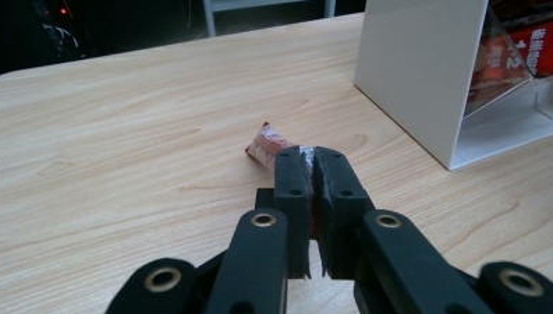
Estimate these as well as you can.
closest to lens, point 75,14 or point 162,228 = point 162,228
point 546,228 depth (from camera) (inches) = 6.8
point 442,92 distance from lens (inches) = 7.6
